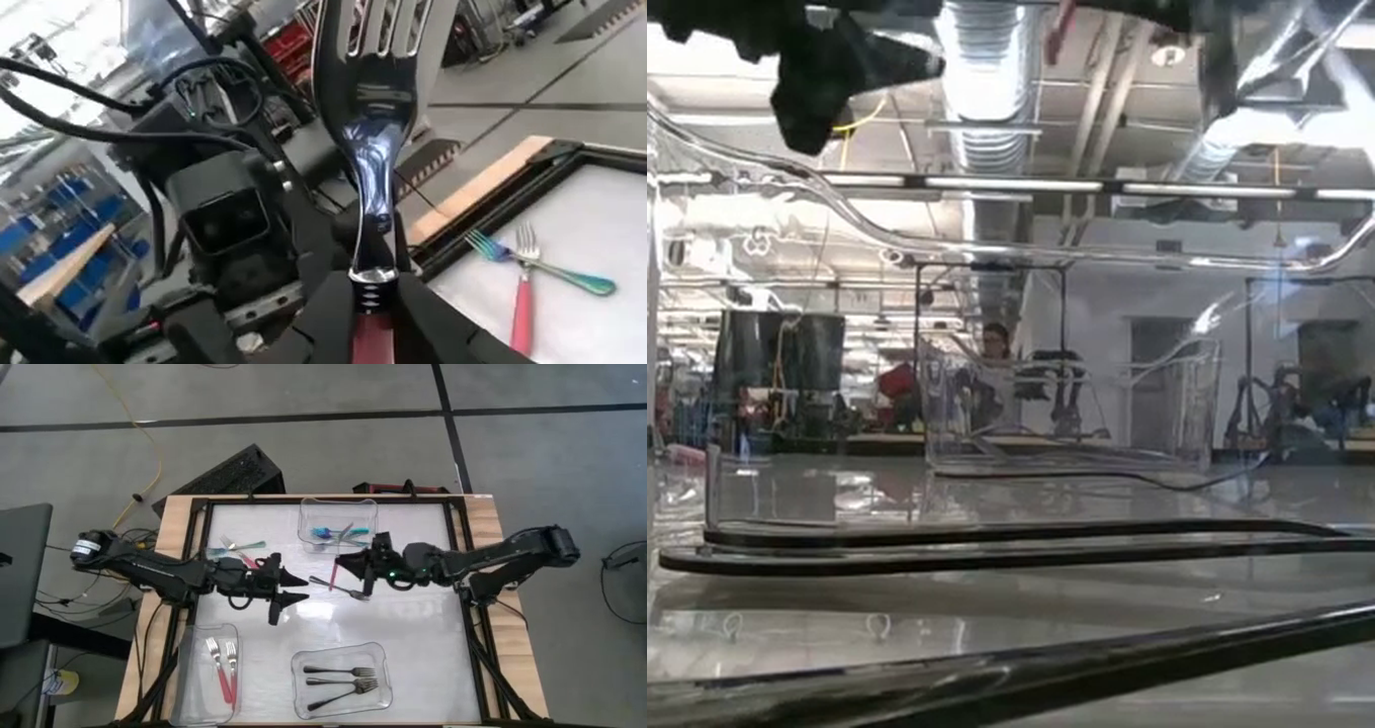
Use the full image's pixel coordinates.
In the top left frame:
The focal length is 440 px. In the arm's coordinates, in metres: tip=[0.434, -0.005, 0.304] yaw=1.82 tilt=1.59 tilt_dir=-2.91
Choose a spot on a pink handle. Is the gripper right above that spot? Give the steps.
Pink handle: pixel (368, 327)
Spot straight below the gripper: (372, 292)
Error right in the image ≈ -0.004 m
Error up in the image ≈ -0.010 m
Image right, in the arm's axes = (cos(yaw), sin(yaw)) = (cos(1.82), sin(1.82)) = (-0.247, 0.969)
Image up, in the arm's axes = (-sin(yaw), cos(yaw)) = (-0.969, -0.247)
Move = error right × image right + error up × image up = -0.004 × (-0.247, 0.969) + (-0.010) × (-0.969, -0.247) = (0.011, -0.001) m
New position = tip + move = (0.434, -0.005) + (0.011, -0.001) = (0.445, -0.006) m
Distance to move = √(0.011² + (-0.001)²) = 0.011 m
Lined up (within 0.02 m)? 0.011 < 0.02, so yes
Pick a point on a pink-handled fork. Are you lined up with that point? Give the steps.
Pink-handled fork: pixel (364, 65)
Spot straight below the gripper: (372, 292)
Error right in the image ≈ 0.029 m
Error up in the image ≈ 0.011 m
Image right, in the arm's axes = (cos(yaw), sin(yaw)) = (cos(1.82), sin(1.82)) = (-0.247, 0.969)
Image up, in the arm's axes = (-sin(yaw), cos(yaw)) = (-0.969, -0.247)
Move = error right × image right + error up × image up = 0.029 × (-0.247, 0.969) + 0.011 × (-0.969, -0.247) = (-0.018, 0.025) m
New position = tip + move = (0.434, -0.005) + (-0.018, 0.025) = (0.416, 0.020) m
Distance to move = √((-0.018)² + 0.025²) = 0.031 m
Lined up (within 0.02 m)? 0.031 ≥ 0.02, so no
